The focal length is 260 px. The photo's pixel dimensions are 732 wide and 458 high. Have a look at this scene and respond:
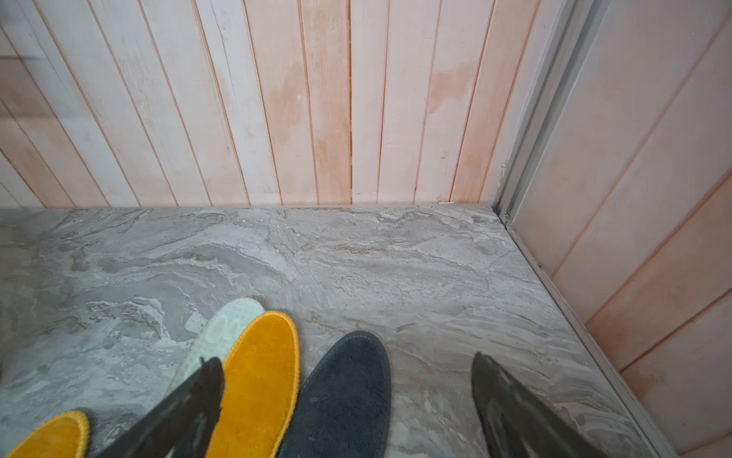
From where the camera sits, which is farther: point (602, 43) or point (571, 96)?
point (571, 96)

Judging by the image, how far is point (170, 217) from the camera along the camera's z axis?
456 mm

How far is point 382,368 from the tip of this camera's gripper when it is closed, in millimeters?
178

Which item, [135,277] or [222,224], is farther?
[222,224]

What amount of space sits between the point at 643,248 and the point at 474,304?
169 millimetres

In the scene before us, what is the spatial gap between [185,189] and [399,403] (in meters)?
0.501

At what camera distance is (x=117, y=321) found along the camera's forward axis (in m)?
0.304

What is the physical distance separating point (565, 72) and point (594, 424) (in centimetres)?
37.2

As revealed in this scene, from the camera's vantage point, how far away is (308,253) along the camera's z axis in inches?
15.01

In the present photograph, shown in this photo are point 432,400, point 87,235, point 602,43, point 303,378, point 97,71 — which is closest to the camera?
point 432,400

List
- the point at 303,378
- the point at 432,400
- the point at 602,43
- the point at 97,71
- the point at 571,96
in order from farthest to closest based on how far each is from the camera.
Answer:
the point at 97,71 → the point at 571,96 → the point at 602,43 → the point at 303,378 → the point at 432,400

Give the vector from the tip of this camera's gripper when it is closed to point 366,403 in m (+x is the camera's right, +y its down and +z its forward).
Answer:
(0.013, 0.097, 0.133)

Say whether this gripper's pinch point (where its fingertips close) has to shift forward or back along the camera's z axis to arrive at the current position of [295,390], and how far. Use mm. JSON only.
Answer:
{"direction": "forward", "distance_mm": 142}

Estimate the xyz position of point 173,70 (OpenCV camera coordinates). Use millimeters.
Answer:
(-278, -226, 400)

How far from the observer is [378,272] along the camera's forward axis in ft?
1.151

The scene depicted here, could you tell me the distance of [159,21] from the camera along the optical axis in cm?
36.7

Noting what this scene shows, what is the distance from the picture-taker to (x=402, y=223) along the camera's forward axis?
0.427 meters

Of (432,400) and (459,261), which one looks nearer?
(432,400)

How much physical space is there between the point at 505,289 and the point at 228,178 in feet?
1.600

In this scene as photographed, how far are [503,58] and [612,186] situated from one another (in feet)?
0.682

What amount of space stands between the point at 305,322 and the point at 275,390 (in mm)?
76

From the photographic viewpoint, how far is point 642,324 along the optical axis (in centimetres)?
25.8

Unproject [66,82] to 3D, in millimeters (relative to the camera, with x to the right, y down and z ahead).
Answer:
(-448, -211, 402)

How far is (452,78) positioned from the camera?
376 mm

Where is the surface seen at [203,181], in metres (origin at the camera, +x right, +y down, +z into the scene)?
(-0.283, -0.079, 0.492)

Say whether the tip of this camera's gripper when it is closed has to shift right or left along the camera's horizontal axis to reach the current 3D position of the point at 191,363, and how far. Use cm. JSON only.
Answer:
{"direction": "left", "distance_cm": 15.8}

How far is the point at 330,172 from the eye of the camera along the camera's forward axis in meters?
0.471
